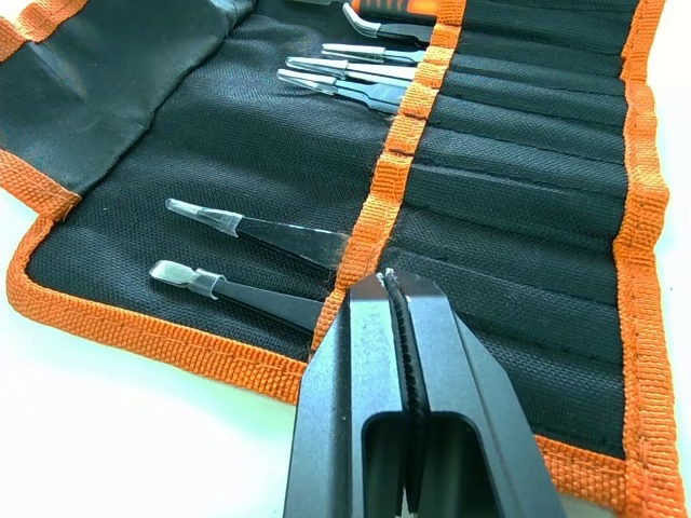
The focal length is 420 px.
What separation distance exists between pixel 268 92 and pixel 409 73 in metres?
0.050

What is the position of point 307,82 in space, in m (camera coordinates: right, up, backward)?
(-0.013, 0.061, -0.148)

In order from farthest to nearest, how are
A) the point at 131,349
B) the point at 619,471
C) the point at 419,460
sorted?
the point at 131,349 > the point at 619,471 > the point at 419,460

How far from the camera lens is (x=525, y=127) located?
13.1 cm

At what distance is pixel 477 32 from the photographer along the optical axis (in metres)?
0.155

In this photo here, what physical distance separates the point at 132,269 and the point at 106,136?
0.178 feet

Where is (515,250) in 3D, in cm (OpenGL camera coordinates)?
(4.6, 0.1, -11.2)

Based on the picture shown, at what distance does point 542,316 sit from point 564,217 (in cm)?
3.0

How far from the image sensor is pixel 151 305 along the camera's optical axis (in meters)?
0.110

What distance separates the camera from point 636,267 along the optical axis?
10.8 cm

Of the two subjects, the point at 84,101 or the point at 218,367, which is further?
the point at 84,101

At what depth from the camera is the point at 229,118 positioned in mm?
138

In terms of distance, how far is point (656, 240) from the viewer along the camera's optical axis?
0.356 ft

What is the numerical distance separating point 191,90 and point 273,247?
7.5 centimetres

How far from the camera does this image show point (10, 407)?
0.101 metres

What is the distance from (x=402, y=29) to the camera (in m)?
0.158

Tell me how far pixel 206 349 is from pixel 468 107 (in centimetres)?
10.8

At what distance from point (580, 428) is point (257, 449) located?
70 millimetres

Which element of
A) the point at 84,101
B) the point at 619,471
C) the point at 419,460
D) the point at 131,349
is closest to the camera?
the point at 419,460

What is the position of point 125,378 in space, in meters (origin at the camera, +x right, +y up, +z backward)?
(-0.054, -0.031, -0.104)

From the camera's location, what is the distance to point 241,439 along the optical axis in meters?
0.095

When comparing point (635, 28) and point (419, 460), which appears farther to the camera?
point (635, 28)
